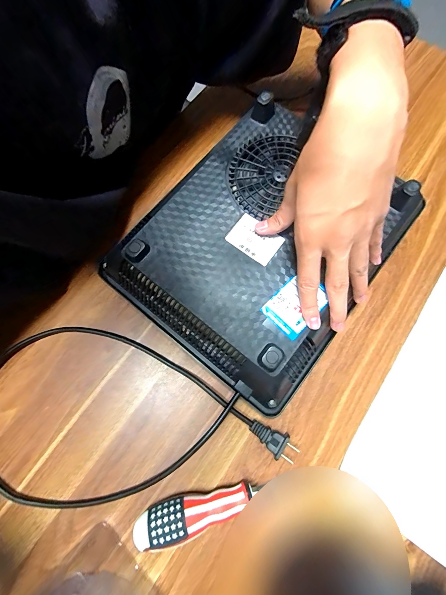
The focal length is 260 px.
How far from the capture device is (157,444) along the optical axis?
28.1 cm

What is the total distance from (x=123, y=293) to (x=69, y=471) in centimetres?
19.9

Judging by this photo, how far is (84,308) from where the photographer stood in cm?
31.7

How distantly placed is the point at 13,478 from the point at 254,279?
0.330 m

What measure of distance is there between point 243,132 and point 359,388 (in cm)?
34.8

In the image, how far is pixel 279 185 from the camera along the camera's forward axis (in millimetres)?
302

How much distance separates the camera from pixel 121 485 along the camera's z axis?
272 millimetres

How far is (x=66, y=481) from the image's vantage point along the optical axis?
0.892 ft

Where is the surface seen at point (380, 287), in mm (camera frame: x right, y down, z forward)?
(198, -12, 324)

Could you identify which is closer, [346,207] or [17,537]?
[346,207]

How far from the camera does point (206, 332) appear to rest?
266mm

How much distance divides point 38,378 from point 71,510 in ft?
0.473

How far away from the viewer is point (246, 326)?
0.261 meters

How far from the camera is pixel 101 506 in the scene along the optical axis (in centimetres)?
26.8

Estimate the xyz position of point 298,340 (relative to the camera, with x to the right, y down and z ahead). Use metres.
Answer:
(0.075, 0.043, 0.256)

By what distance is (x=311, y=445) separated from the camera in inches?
11.08

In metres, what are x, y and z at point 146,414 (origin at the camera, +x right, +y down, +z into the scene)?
(-0.086, 0.131, 0.289)

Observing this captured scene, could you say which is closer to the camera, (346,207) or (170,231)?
(346,207)

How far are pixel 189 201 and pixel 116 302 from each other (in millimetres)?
151

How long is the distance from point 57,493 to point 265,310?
290mm
